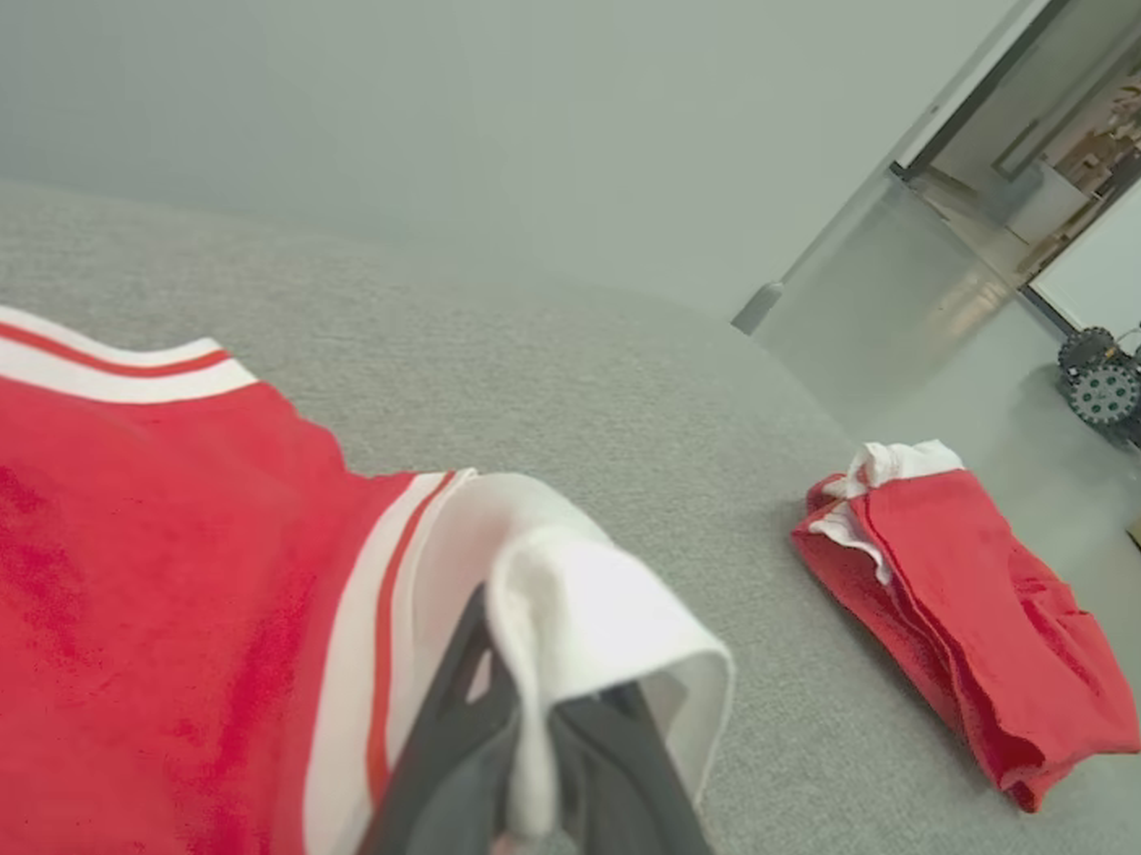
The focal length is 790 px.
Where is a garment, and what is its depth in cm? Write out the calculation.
Location: (1003, 656)
Edge pixels: (864, 490), (1090, 755)
Size in pixels = sqrt((1090 - 864)^2 + (755 - 490)^2) = 348 px
Physical size ≈ 13.5 cm
Distance from the camera = focal length * physical size / size in pixels = 790 * 13.5 / 348 = 30.6 cm
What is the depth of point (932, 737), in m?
0.321
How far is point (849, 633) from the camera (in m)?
0.337
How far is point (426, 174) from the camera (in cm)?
69.4
